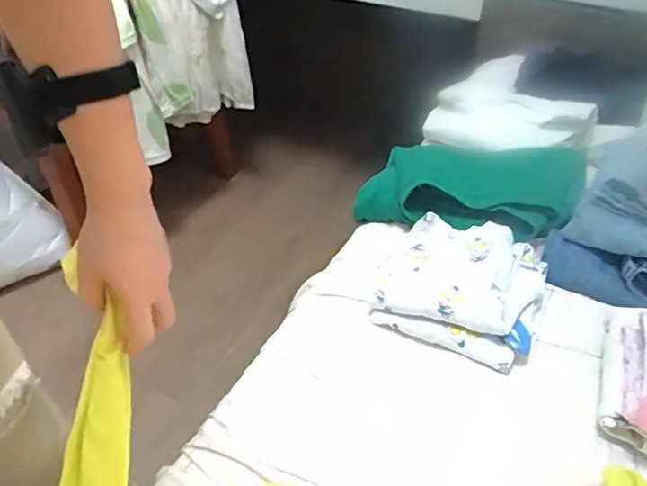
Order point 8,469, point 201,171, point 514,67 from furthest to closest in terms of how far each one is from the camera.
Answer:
point 201,171 → point 514,67 → point 8,469

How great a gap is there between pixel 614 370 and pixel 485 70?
0.683 meters

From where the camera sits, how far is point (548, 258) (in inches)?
25.85

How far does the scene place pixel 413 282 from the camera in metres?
0.606

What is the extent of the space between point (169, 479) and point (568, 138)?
706 mm

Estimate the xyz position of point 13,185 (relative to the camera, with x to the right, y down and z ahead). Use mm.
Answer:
(-758, -140, 1324)

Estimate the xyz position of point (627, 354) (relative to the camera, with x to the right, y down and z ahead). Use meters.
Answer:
(0.285, 0.104, 0.507)

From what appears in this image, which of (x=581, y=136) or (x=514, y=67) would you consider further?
(x=514, y=67)

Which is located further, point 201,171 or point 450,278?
point 201,171

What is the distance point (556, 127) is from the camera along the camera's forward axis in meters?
0.817

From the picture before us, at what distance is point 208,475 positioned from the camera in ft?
1.604

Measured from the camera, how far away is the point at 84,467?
400 millimetres

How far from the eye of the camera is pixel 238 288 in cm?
141.1

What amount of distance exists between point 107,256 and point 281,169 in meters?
1.351

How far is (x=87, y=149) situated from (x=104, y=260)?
3.38 inches

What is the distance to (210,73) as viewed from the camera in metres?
1.367

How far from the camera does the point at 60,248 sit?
141.2cm

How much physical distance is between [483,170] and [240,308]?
0.783 meters

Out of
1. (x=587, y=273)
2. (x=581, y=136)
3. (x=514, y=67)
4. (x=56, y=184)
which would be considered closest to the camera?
(x=587, y=273)

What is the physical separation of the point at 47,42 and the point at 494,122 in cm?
72.8

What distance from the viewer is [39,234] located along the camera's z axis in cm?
136.5

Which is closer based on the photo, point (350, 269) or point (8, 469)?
point (8, 469)

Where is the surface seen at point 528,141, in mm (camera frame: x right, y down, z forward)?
(326, -160, 858)
